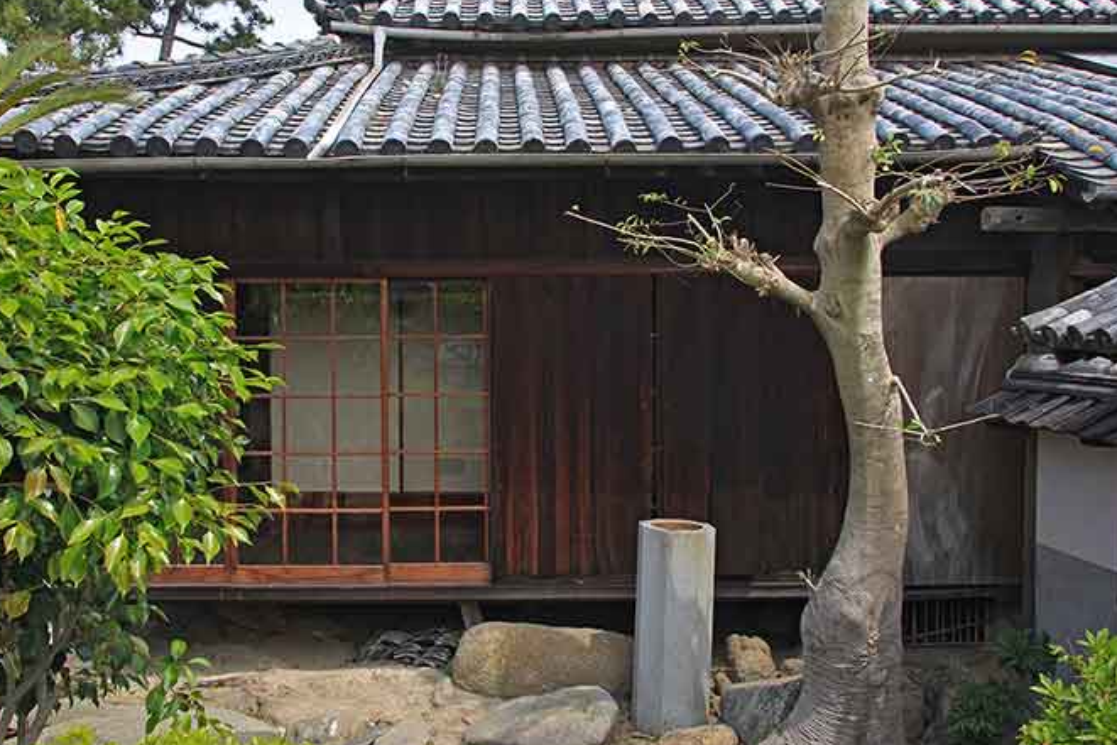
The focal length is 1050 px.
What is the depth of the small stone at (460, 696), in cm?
629.7
